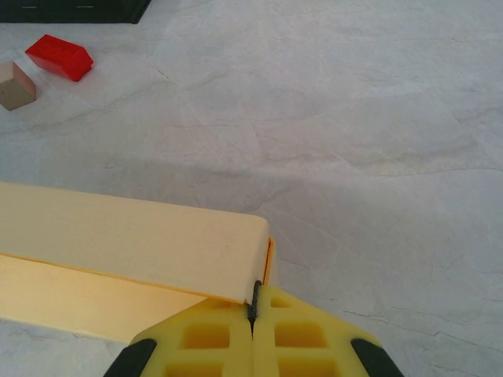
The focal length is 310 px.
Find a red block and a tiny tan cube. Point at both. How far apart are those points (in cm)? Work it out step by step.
Red block: pixel (67, 59), depth ≈ 30.9 cm
Tiny tan cube: pixel (18, 90), depth ≈ 30.5 cm
Gap in the image plane ≈ 5.7 cm
Depth gap = 30.9 - 30.5 = 0.4 cm
Straight-line distance = √(gap in the image plane² + depth gap²) = √(5.7² + 0.4²) = 5.7 cm
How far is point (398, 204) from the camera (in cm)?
20.9
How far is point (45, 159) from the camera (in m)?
0.278
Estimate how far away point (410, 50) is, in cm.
27.6
